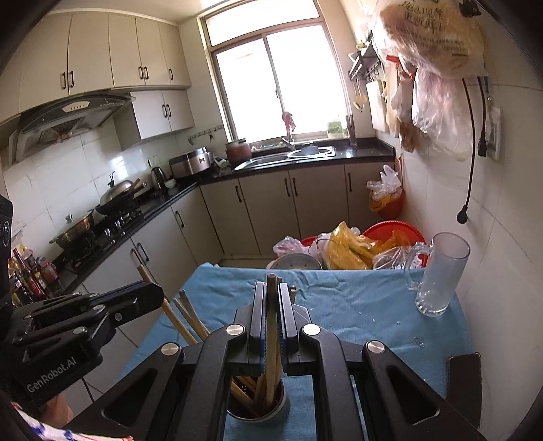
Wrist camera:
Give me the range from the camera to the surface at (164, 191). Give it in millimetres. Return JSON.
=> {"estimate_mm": 1547}
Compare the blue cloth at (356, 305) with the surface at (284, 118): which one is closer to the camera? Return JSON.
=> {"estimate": "blue cloth at (356, 305)"}
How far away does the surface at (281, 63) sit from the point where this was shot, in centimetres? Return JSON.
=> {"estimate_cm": 140.1}
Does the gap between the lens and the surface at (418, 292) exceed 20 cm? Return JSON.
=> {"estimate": true}
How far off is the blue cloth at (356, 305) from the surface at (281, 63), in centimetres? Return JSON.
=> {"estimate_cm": 196.0}
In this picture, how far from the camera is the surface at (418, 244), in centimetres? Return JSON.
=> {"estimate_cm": 29.8}
